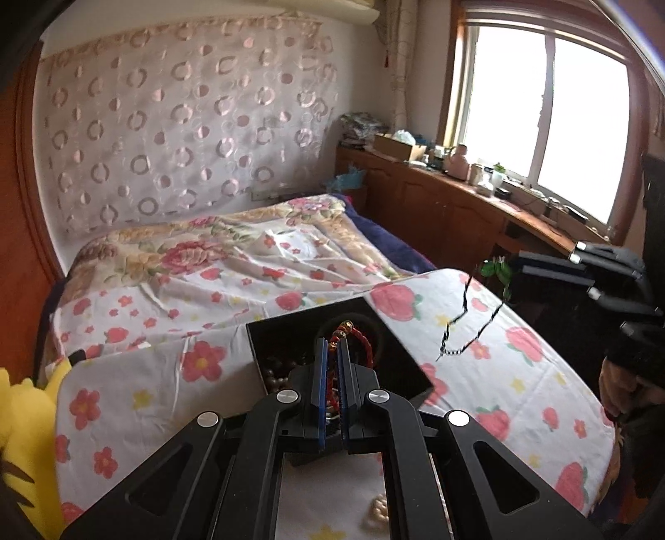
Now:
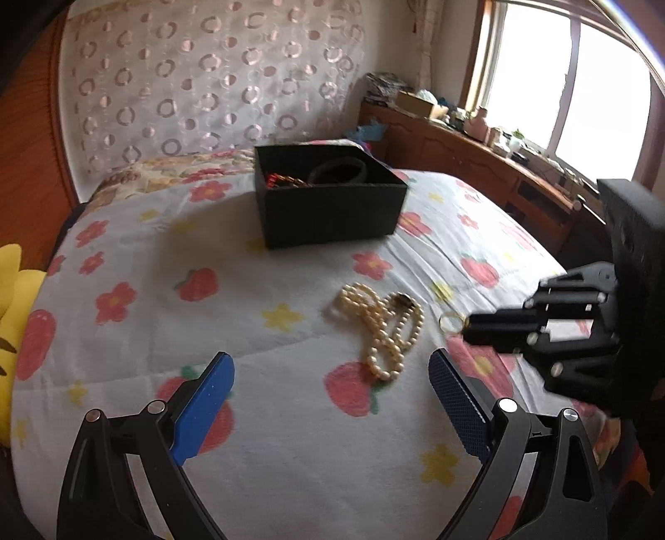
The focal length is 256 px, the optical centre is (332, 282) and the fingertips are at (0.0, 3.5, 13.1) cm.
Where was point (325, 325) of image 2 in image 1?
[365, 537]
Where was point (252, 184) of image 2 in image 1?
[249, 349]
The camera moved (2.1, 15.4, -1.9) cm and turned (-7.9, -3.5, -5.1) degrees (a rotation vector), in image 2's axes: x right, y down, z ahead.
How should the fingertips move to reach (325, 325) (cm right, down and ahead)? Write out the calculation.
Match in image 1: (365, 537)
Lens distortion: too large to triangulate
Depth ≈ 16.7 cm
Right of the camera = (x - centre x) * depth / focal length = (325 - 332) * 16.7 / 256 = -0.5 cm
Down from the camera = (y - centre y) * depth / focal length = (325 - 282) * 16.7 / 256 = 2.8 cm
From the fingertips = (right, down, depth) - fingertips = (-0.5, 2.8, 16.7) - (0.0, 3.5, 13.1) = (-0.5, -0.7, 3.6) cm
If I closed now, would that point be between the fingertips? no
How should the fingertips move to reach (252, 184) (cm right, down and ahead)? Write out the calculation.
Match in image 1: (249, 349)
Lens distortion: too large to triangulate
Depth ≈ 30.1 cm
Right of the camera ≈ -10.2 cm
Down from the camera ≈ -12.6 cm
From the fingertips = (right, down, depth) - fingertips = (-10.2, -12.6, 30.1) - (0.0, 3.5, 13.1) = (-10.2, -16.1, 17.0) cm
If I closed now, would that point be between the fingertips? no
